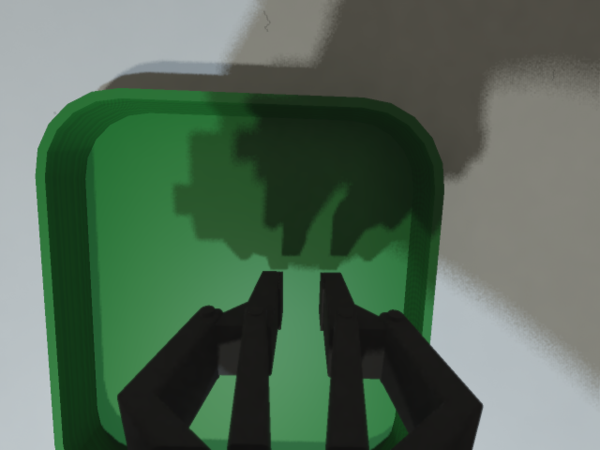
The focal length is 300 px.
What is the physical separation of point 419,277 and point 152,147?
143mm

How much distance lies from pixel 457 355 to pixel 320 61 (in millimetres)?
170

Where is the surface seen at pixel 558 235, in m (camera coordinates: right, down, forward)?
(0.135, 0.006, 0.157)

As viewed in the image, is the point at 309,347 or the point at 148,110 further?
the point at 309,347

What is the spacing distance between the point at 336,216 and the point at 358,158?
3.0cm

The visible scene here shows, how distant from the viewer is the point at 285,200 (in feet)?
0.496

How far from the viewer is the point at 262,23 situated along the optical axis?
0.144m

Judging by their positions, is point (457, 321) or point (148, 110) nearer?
point (148, 110)

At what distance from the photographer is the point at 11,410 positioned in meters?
0.167

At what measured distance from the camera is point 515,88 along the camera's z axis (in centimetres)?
14.8

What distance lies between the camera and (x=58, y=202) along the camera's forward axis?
13.3cm

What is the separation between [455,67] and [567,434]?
21.2cm

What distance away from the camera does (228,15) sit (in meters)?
0.143

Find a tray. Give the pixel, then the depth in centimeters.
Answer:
(206, 232), 15.3 centimeters

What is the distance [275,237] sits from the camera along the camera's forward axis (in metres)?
0.153

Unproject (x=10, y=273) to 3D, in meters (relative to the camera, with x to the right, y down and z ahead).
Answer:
(-0.152, 0.025, 0.158)

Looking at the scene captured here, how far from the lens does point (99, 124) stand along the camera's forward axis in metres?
0.140
